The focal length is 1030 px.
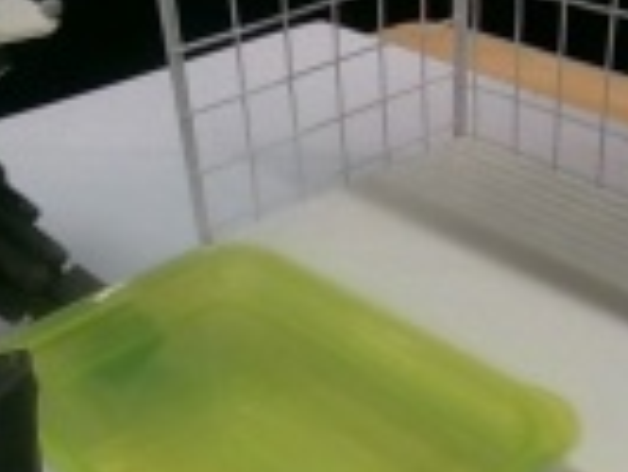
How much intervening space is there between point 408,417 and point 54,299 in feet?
0.411

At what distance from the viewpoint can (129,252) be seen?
0.463 m

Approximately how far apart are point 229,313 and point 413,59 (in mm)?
341

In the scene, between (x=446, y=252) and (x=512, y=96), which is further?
(x=512, y=96)

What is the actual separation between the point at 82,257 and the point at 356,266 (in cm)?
12.9

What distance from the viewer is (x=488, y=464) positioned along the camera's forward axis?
300 mm

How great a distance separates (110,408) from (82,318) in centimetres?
3.1

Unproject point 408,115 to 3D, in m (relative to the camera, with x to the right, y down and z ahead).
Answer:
(0.053, -0.065, 0.576)

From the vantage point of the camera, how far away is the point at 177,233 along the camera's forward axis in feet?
1.561

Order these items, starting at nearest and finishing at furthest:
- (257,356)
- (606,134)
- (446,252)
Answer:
(257,356) → (446,252) → (606,134)

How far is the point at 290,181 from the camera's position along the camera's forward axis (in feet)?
1.691

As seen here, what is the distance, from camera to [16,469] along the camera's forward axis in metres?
0.086

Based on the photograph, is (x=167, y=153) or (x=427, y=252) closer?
(x=427, y=252)

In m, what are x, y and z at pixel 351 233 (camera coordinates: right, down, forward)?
(0.016, 0.000, 0.437)

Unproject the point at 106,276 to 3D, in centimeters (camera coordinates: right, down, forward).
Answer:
(-8.8, 1.8, 44.5)

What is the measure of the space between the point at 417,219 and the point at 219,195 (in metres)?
0.110

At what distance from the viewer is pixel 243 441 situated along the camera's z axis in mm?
321

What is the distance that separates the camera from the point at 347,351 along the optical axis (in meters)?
0.340

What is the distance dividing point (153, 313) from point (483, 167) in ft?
0.655

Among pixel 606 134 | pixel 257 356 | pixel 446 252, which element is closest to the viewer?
pixel 257 356

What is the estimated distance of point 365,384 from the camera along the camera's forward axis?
1.094ft

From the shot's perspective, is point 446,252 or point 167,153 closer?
point 446,252

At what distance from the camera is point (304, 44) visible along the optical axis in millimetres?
704
